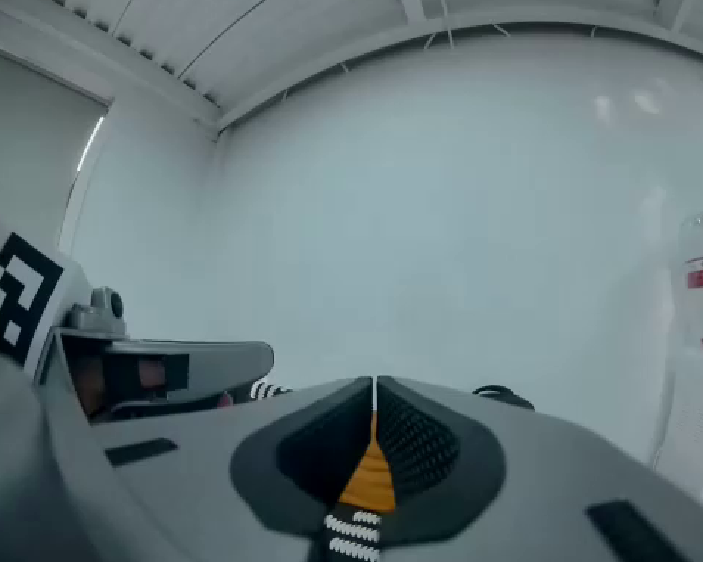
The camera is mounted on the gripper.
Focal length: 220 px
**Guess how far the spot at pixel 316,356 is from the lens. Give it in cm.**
105.9

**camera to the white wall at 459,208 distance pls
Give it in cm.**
82.9

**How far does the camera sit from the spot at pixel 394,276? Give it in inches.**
36.5

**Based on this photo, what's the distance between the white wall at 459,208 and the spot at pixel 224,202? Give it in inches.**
64.2

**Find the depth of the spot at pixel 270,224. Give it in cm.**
128.5

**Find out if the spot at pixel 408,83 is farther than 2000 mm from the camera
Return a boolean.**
false

